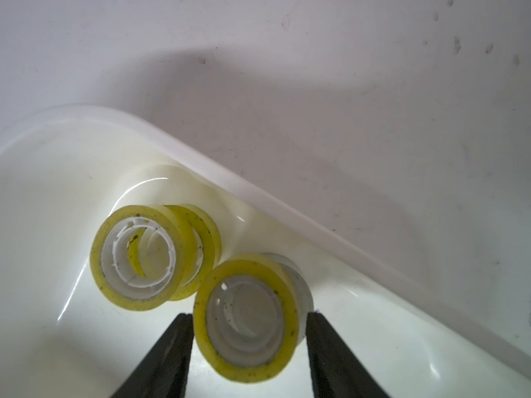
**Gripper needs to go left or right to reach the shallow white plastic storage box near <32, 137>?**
left

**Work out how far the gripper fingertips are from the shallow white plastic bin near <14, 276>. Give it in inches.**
4

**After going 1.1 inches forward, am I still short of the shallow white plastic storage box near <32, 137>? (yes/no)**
no

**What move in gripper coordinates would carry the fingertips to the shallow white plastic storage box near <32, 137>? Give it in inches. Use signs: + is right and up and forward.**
[-3, 3, 1]

